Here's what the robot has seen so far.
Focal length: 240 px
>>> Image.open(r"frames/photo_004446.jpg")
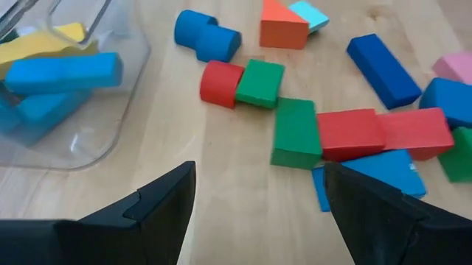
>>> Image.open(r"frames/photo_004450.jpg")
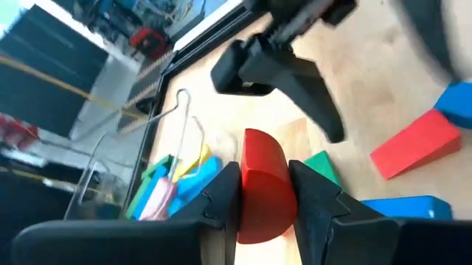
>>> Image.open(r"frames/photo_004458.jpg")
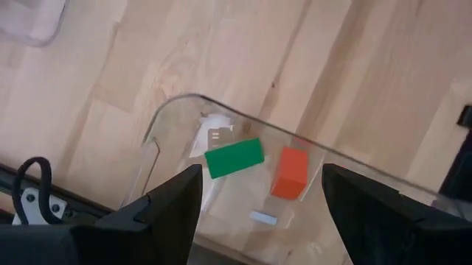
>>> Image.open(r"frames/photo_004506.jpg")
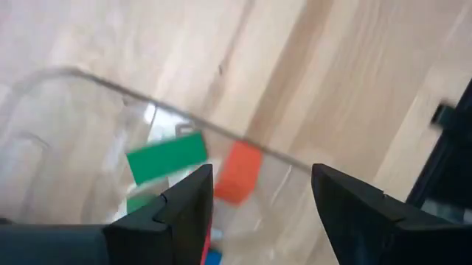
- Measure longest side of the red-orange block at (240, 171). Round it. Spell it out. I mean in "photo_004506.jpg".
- Six centimetres.
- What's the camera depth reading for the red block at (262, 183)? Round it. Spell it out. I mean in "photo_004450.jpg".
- Eight centimetres.
